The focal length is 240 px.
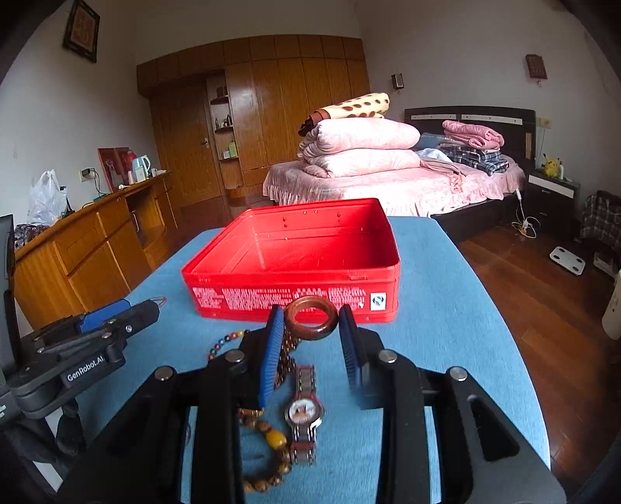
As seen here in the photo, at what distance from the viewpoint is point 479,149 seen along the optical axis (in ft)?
4.037

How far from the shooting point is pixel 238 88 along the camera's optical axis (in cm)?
270.1

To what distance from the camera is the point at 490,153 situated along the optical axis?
1.223 m

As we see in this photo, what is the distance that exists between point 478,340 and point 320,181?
3.649 feet

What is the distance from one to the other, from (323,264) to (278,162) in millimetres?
3341

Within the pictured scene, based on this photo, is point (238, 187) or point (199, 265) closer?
point (199, 265)

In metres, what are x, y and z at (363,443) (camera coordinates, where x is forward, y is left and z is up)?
(0.129, -0.038, -0.136)

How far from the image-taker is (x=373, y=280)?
0.214 metres

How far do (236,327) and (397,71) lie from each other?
12.444 ft

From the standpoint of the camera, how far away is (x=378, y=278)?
0.213m

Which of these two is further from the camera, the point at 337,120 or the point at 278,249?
the point at 337,120

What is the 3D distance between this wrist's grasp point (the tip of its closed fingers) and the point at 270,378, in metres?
0.056

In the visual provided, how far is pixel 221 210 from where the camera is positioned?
3067mm

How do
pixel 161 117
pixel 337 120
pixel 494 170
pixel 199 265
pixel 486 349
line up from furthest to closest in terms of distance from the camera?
1. pixel 161 117
2. pixel 494 170
3. pixel 337 120
4. pixel 199 265
5. pixel 486 349

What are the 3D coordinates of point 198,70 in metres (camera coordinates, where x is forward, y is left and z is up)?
(2.365, 1.598, 2.634)

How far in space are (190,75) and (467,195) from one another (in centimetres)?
370.3

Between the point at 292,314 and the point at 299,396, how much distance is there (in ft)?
0.298

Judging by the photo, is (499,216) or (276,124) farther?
(276,124)

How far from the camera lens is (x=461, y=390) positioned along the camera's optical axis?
0.055 m

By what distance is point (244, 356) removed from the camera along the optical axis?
7.6 centimetres

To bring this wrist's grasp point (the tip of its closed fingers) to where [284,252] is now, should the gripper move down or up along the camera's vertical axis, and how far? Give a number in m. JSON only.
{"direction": "up", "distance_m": 0.040}

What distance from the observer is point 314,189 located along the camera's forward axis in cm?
121.8

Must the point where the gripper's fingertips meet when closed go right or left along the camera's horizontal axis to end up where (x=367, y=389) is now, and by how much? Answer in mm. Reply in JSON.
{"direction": "right", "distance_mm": 17}

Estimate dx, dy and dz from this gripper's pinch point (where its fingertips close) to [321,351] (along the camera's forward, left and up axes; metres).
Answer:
(0.088, -0.009, -0.057)

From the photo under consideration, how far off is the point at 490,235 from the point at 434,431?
177.7 centimetres

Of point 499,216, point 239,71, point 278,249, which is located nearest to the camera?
point 278,249

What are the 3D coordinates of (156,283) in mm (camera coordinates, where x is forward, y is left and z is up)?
(380, 290, -55)
